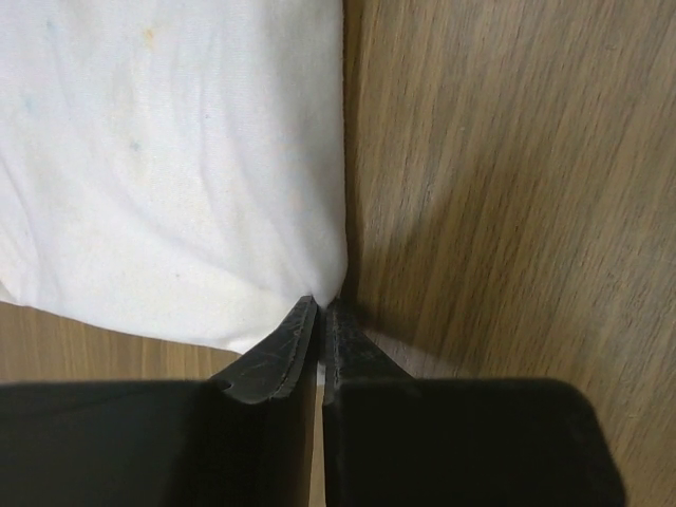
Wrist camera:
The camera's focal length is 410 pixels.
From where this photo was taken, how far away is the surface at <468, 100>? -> About 11.7 cm.
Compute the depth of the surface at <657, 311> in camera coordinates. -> About 11.0 cm.
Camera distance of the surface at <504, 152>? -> About 11.6 cm.
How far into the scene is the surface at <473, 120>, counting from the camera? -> About 11.8 cm.
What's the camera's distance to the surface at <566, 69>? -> About 10.5 cm.
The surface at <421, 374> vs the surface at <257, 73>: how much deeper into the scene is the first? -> About 2.4 cm.
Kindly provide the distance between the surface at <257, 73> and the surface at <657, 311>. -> About 13.0 cm.
